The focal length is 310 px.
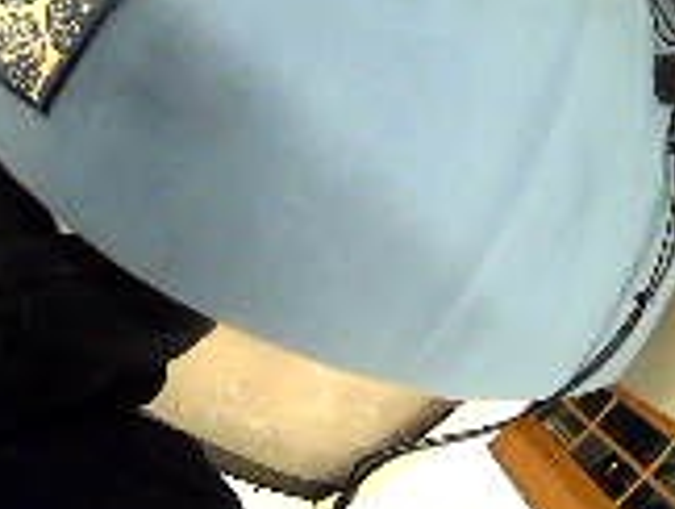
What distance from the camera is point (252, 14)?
7.9cm

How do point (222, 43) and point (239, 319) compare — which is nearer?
point (222, 43)

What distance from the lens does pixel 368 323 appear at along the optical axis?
136mm

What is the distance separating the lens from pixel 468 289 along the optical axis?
0.14 meters

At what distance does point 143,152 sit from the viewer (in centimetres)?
9.4

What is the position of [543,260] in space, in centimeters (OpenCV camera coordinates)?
(10.0, 0.9, 14.4)

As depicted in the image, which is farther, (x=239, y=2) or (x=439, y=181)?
(x=439, y=181)

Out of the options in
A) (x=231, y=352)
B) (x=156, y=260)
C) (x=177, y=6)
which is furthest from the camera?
(x=231, y=352)

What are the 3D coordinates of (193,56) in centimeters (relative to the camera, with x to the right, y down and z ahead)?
(-4.8, -6.4, 8.4)

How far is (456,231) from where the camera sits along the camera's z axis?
126 mm

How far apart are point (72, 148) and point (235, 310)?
0.09 meters

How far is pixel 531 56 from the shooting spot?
103 mm

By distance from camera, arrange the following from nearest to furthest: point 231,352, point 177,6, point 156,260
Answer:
point 177,6 < point 156,260 < point 231,352

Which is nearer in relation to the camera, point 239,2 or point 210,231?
point 239,2

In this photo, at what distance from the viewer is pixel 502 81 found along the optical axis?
0.10 meters

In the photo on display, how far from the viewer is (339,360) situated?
0.14m

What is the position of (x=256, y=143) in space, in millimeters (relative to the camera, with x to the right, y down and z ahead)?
(-27, -36, 98)

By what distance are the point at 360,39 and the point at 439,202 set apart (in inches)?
2.64

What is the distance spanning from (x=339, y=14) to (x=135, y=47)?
0.07 meters

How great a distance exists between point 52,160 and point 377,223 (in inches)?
5.10

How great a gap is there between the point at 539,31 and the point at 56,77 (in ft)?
0.66

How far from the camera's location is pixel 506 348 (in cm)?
16.0

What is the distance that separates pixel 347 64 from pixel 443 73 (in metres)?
0.04
